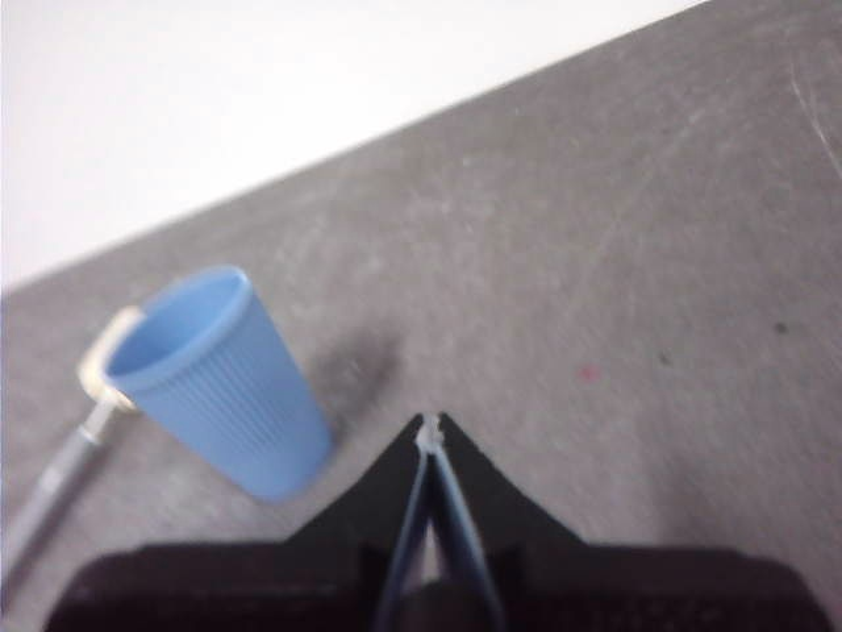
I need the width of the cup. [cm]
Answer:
7.0
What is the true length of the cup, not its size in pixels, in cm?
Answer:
12.7
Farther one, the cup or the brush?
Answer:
brush
